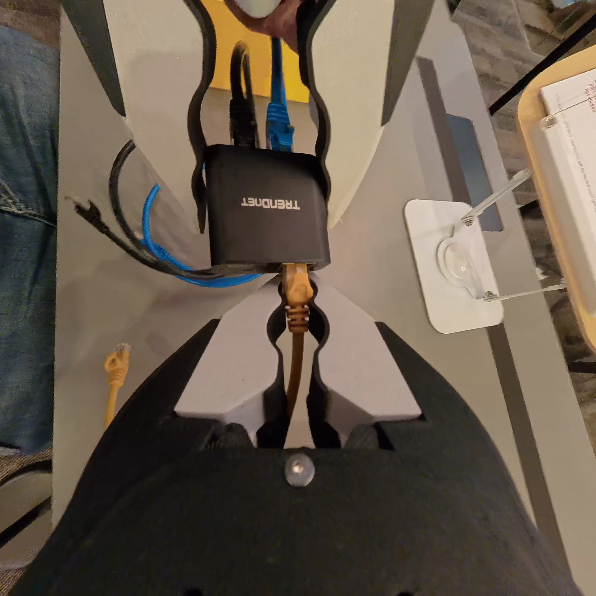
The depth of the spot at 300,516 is 4.3 centimeters.
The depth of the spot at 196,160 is 10.1 centimeters.
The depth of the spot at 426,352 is 37.1 centimeters.
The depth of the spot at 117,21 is 7.2 centimeters.
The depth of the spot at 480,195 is 48.9 centimeters.
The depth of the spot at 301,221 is 11.0 centimeters.
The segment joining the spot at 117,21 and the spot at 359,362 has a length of 12.2 centimeters.
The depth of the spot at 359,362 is 7.8 centimeters.
